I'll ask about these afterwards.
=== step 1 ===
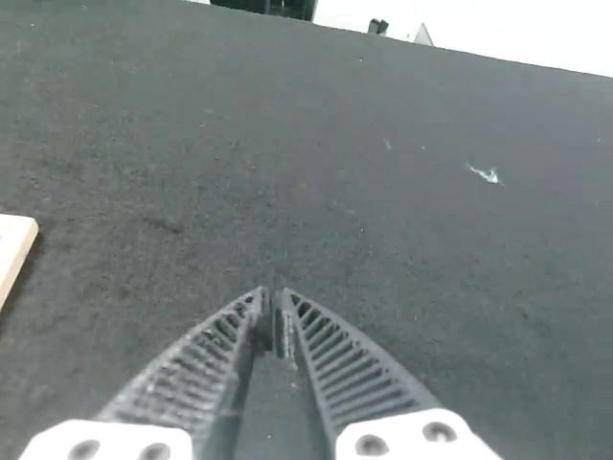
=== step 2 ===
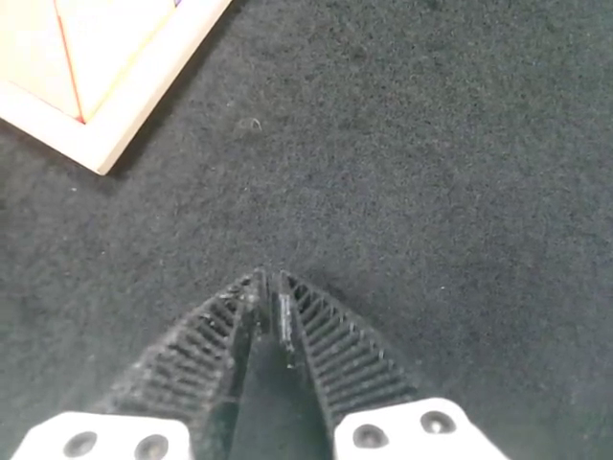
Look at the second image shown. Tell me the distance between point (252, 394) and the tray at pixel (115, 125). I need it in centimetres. It's about 9.3cm.
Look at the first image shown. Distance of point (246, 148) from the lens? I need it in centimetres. It's about 26.3cm away.
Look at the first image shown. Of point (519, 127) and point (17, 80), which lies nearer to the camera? point (17, 80)
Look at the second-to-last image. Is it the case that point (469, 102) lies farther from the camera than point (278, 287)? yes
